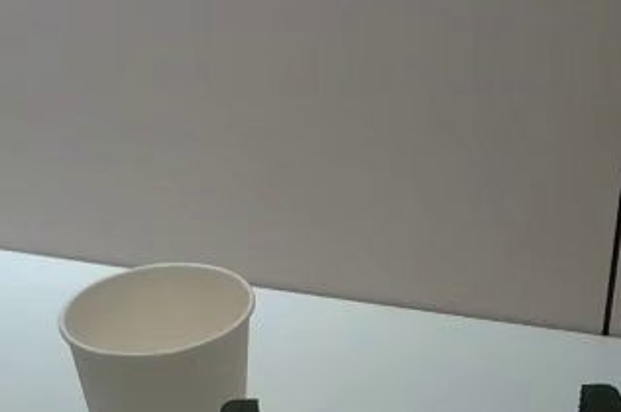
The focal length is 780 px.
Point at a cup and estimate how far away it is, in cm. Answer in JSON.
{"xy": [154, 334], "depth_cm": 40.4}
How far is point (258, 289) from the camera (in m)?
0.62
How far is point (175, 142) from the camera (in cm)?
59.3
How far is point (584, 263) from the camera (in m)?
0.54
